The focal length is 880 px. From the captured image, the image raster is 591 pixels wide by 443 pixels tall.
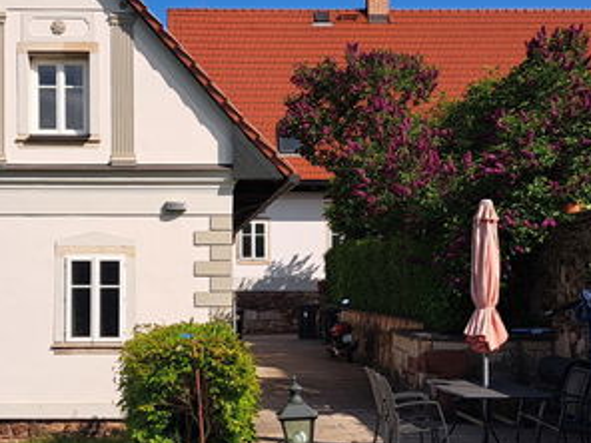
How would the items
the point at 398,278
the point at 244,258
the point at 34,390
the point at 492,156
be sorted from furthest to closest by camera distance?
the point at 244,258, the point at 398,278, the point at 492,156, the point at 34,390

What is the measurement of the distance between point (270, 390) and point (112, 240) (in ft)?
19.3

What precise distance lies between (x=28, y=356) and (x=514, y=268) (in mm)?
7946

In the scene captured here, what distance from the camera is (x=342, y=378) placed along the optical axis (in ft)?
59.2

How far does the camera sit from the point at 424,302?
15703 millimetres

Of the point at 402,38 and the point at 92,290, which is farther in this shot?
the point at 402,38

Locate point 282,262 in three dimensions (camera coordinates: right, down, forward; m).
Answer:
(-0.48, 1.33, 28.91)

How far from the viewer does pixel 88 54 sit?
11.7 metres

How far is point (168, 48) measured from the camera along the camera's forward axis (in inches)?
468

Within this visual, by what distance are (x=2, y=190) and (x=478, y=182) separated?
6984 millimetres

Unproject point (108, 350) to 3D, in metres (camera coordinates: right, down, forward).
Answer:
(-2.49, 1.72, 11.52)

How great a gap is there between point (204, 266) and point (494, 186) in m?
4.62

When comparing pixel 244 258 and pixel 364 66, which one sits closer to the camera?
pixel 364 66

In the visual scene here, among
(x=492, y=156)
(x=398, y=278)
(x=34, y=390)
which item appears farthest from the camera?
(x=398, y=278)

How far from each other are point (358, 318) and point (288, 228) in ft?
27.0

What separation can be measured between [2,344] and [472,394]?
19.4 feet

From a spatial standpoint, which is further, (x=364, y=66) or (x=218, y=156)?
(x=364, y=66)

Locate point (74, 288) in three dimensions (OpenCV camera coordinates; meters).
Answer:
(-2.97, 0.90, 11.54)

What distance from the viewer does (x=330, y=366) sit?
20.0 m

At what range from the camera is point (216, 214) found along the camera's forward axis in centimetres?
1193

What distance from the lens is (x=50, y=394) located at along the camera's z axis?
11337 mm

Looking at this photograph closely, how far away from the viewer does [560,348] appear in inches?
548

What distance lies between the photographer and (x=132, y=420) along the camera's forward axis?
883 centimetres
